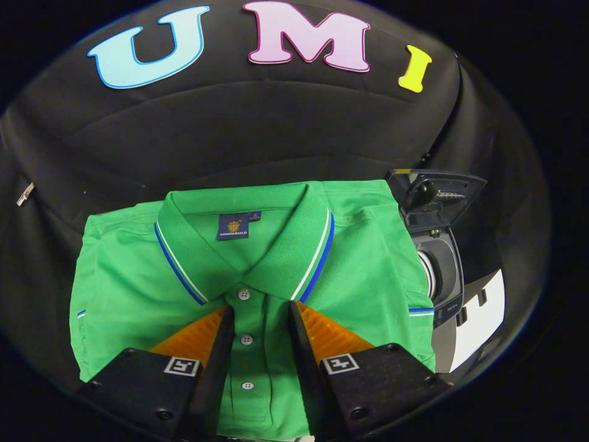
How far is pixel (258, 376) from where the picture was taken?
Options: 3.7 in | 2.0 in
3.7 in
The folded green polo shirt seen at (129, 294) — depth?
Options: 10.1 in | 4.7 in | 2.2 in
4.7 in
Distance of pixel (327, 192) from the lens?
Options: 23.1 in | 8.3 in | 13.8 in | 38.5 in
8.3 in
How far is pixel (216, 128) from where the picture was taken?
Options: 20.0 in | 2.1 in | 4.5 in | 9.5 in
20.0 in
How far does pixel (256, 244) lie from the point of view of this shot?
Options: 0.7 in | 6.3 in | 3.1 in | 1.5 in
6.3 in
The folded green polo shirt seen at (129, 294) from pixel (327, 192), distance?
Options: 5.6 in | 9.0 in
9.0 in
